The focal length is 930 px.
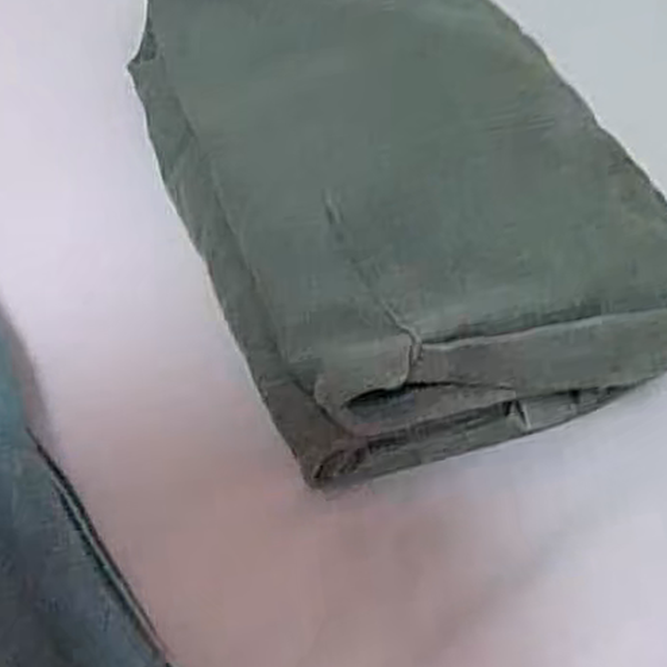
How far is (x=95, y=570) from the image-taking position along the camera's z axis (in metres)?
0.407

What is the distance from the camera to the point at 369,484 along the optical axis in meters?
0.452

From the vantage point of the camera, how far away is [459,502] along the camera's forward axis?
0.443 metres

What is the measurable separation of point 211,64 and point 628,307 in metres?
0.248

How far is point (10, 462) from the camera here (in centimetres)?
40.9

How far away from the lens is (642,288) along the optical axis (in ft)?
1.249

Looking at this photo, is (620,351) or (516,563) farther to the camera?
(516,563)

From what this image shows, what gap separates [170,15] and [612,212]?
258mm

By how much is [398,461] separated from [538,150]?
0.157 meters

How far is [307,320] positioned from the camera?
38.8 centimetres

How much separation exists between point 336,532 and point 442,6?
0.273m

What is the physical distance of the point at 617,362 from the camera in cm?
37.0

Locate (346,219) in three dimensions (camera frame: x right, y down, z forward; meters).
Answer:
(0.005, -0.049, 0.404)

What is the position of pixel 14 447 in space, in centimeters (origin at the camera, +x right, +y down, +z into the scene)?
(-14.3, 5.1, 41.0)

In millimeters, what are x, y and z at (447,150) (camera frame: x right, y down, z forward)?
(51, -82, 423)

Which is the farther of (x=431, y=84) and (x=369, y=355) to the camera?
(x=431, y=84)

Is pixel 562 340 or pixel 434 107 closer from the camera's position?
pixel 562 340

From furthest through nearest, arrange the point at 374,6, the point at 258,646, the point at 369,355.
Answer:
1. the point at 374,6
2. the point at 258,646
3. the point at 369,355

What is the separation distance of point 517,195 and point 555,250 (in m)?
0.035

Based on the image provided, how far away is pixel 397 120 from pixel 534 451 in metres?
0.170

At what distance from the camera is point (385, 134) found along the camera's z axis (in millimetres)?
428

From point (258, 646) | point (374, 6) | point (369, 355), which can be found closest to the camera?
point (369, 355)

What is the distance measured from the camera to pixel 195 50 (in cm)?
49.4
